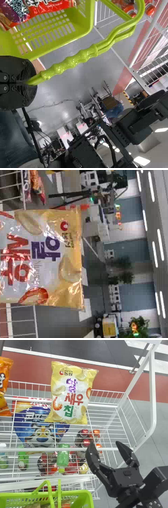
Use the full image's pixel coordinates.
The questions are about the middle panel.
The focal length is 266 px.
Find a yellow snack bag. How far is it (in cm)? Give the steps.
Position in the image: (13, 261)
Opposite edges: (11, 211), (13, 302)
Apparent size = sqrt((13 - 11)^2 + (302 - 211)^2) = 91 px
Physical size ≈ 14.9 cm
Depth = focal length * physical size / apparent size = 266 * 14.9 / 91 = 43.6 cm
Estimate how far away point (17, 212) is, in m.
0.439
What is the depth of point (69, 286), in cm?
45.8
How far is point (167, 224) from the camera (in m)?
0.434
